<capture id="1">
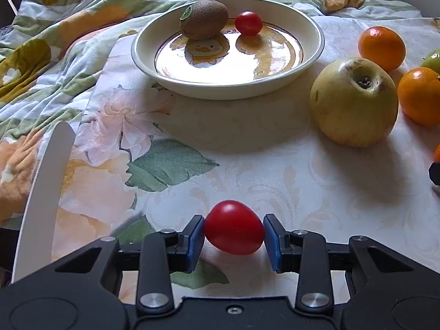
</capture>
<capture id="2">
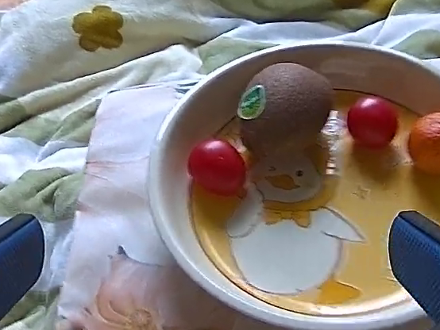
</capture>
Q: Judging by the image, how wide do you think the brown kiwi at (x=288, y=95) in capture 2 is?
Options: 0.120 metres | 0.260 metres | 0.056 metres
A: 0.056 metres
